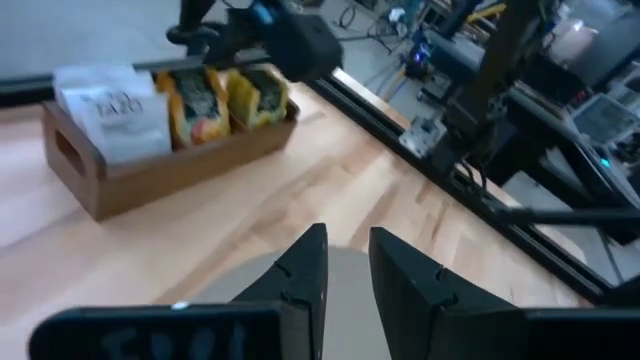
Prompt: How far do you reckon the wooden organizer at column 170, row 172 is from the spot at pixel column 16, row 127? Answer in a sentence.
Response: The segment joining the wooden organizer at column 170, row 172 and the spot at pixel column 16, row 127 has a length of 14.0 centimeters.

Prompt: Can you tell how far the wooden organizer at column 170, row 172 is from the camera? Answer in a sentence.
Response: The distance from the camera to the wooden organizer at column 170, row 172 is 29.3 centimeters.

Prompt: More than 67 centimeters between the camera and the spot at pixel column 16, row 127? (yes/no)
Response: no

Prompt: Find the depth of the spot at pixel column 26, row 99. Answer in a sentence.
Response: The camera is separated from the spot at pixel column 26, row 99 by 30.4 centimeters.

